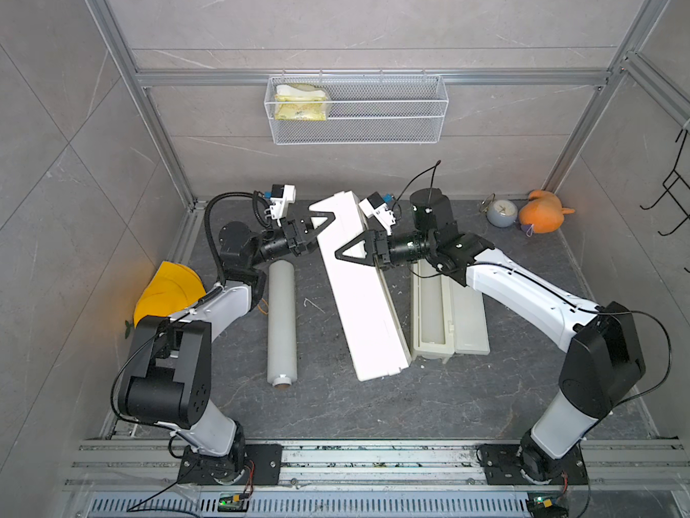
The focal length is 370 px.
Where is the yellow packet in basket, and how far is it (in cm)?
(308, 103), 88.3 cm
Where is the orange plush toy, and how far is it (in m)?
(544, 211), 1.090 m
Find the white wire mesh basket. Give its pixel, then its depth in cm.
(320, 110), 87.8 cm
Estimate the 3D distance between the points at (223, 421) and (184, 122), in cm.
79.4
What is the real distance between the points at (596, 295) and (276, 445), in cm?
93.5
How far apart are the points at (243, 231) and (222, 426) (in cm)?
32.7
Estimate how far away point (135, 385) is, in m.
0.462
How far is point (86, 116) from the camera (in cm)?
79.6
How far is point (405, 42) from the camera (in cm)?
88.3
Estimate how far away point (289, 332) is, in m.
0.891
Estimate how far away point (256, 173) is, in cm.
119.2
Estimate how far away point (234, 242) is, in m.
0.650
